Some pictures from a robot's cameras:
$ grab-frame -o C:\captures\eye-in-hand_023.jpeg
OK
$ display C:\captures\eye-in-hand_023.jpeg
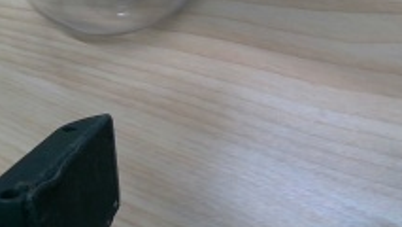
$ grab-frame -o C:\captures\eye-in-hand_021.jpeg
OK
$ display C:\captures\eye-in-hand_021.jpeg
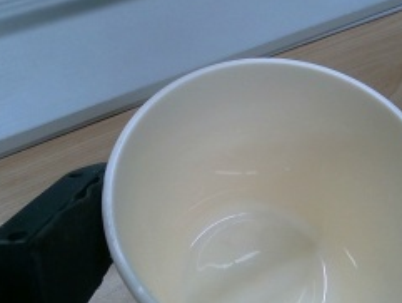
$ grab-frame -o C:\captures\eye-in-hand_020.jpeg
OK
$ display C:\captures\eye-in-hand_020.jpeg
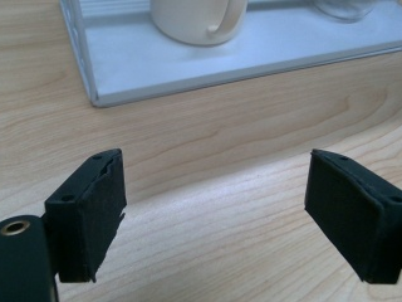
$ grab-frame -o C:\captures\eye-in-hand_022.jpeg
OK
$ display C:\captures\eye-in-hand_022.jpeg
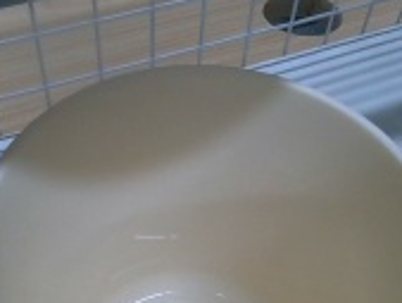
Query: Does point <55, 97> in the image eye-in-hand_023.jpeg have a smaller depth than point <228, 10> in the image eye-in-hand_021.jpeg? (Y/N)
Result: Y
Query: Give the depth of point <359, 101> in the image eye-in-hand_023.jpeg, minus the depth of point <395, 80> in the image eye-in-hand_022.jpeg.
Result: -5.4in
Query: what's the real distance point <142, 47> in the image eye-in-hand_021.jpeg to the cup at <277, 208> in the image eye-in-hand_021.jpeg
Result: 5.7in
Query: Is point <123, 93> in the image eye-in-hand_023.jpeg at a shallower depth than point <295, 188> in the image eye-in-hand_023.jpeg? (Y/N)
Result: N
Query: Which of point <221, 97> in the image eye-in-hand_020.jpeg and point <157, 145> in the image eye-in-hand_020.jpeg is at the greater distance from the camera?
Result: Point <221, 97> in the image eye-in-hand_020.jpeg
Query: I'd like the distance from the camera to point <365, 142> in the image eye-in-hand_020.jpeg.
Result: 8.8in
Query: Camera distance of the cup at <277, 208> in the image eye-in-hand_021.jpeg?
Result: 5.1in
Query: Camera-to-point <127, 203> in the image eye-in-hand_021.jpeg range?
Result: 3.5in
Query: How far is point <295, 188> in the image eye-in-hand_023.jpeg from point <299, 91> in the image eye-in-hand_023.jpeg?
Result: 1.4in
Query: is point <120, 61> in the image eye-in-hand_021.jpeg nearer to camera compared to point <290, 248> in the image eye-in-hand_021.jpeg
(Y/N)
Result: N
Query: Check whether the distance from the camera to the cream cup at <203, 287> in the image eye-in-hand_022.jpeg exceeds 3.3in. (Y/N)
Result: Y
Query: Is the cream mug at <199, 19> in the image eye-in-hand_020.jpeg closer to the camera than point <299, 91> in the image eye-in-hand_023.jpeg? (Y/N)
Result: N
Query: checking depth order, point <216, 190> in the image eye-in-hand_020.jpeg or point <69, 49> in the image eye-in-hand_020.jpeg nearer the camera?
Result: Point <216, 190> in the image eye-in-hand_020.jpeg
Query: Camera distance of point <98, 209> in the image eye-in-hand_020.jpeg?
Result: 3.0in
